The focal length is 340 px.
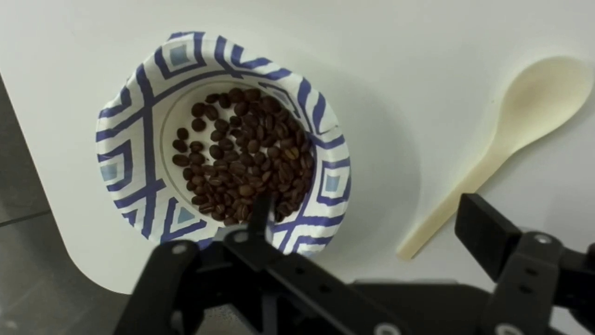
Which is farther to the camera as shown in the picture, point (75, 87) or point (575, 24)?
point (75, 87)

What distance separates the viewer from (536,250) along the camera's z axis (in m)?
0.108

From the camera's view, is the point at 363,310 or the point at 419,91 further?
the point at 419,91

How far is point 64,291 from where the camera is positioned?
1.426 m

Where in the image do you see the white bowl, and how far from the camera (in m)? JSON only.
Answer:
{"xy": [135, 151], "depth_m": 0.207}

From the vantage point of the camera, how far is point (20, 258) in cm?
138.1

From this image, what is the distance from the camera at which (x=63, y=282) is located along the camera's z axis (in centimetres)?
140.3

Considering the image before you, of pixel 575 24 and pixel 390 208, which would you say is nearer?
pixel 575 24

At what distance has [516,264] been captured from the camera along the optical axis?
94 millimetres

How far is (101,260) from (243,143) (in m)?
0.172

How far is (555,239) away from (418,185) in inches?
3.84

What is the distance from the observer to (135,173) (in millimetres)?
212

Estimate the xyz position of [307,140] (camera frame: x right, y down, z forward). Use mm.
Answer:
(5, -17, 204)

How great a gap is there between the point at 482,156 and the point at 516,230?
7.3cm

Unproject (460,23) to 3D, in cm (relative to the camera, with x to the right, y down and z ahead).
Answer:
(8.2, -7.5, 17.5)

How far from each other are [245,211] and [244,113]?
0.219 feet

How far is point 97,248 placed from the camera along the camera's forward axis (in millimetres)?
278

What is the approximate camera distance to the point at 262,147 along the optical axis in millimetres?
217
